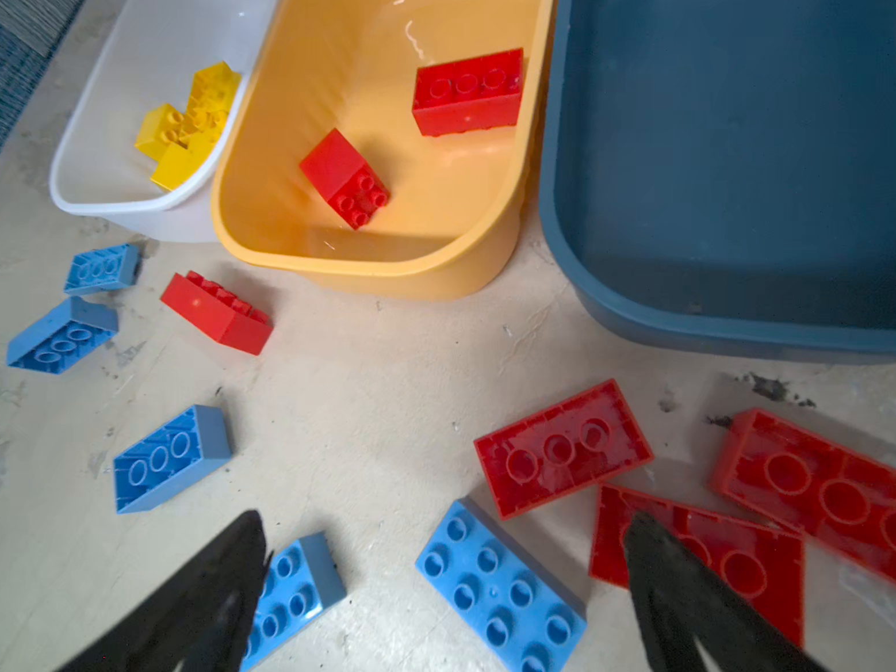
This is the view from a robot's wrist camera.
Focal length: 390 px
the blue lego @ [78, 325] distance along gripper axis (mm): 189
hand lateral shift for the blue lego @ [78, 325] (mm): 271 left
fingertip-to-light blue brick @ [101, 270] distance (mm): 362
